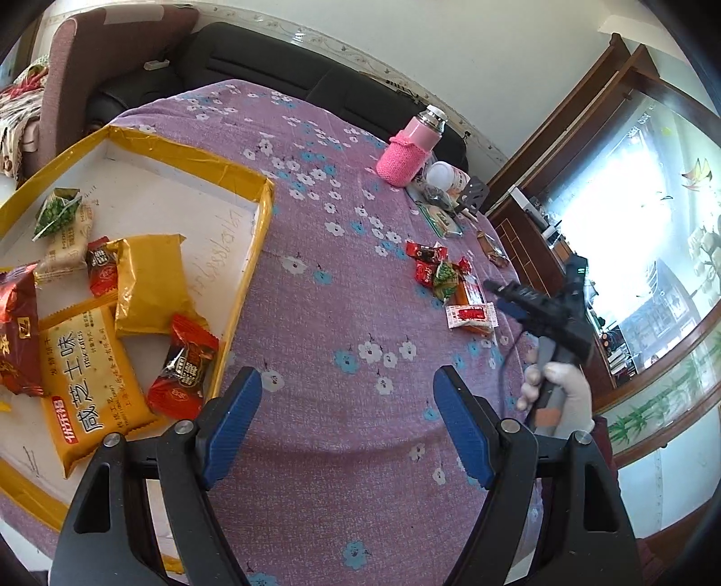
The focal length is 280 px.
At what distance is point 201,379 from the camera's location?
14.3 cm

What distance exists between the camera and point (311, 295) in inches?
10.07

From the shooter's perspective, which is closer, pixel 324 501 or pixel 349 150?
pixel 324 501

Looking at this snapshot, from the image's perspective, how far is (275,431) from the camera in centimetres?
16.5

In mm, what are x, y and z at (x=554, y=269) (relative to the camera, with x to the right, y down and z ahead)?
(885, -111, 947)

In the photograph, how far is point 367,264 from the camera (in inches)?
12.93

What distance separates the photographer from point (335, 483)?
0.161 metres

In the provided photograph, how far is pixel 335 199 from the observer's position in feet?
1.225

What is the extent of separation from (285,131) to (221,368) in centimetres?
46.6

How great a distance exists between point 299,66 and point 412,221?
4.184 ft

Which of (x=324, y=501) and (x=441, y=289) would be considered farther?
(x=441, y=289)

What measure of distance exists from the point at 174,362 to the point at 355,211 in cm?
31.3

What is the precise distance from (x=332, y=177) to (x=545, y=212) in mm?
1455

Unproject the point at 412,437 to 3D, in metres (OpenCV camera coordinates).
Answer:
(0.058, 0.125, 0.218)

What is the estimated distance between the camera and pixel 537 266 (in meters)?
1.031

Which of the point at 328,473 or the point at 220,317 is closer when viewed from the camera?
the point at 328,473

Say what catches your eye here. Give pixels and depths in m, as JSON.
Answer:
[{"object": "yellow-rimmed box", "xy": [244, 289], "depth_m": 0.166}]

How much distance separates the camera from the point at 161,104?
286 millimetres
